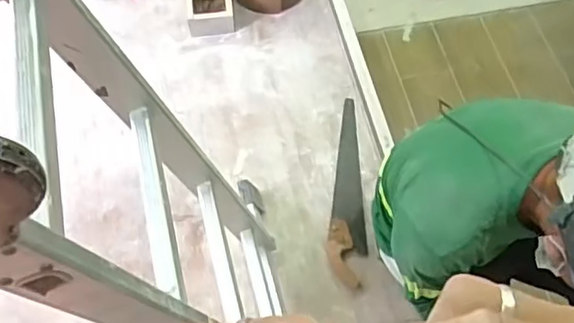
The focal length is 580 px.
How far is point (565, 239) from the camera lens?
79.1 centimetres

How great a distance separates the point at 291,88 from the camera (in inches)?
66.77

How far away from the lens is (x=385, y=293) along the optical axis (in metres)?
1.425

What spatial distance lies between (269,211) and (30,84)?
1046mm

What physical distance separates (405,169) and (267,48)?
0.891 metres

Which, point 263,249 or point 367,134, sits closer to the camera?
point 263,249

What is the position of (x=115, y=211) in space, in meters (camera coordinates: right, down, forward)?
(-0.461, 0.133, 1.545)

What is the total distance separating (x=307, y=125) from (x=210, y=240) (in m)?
0.705

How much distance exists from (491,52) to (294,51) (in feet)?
2.579

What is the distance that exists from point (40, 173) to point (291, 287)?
1.157 m

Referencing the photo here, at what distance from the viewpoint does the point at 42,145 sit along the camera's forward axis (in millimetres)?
488

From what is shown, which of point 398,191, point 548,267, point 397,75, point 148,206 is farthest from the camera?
point 397,75

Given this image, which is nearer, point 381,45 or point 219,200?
point 219,200

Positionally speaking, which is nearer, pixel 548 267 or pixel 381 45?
pixel 548 267

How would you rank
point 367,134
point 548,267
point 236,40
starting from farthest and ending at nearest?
point 236,40, point 367,134, point 548,267

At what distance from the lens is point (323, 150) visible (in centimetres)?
159.6

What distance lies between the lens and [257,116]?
1.652m

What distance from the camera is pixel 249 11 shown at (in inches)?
71.10

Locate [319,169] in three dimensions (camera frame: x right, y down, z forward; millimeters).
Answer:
(88, 21, 1569)

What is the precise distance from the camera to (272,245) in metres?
1.404

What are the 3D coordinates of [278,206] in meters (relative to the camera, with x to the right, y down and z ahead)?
(-0.022, 0.120, 1.533)

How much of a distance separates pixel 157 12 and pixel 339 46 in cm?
57.4

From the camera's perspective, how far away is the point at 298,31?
5.965ft
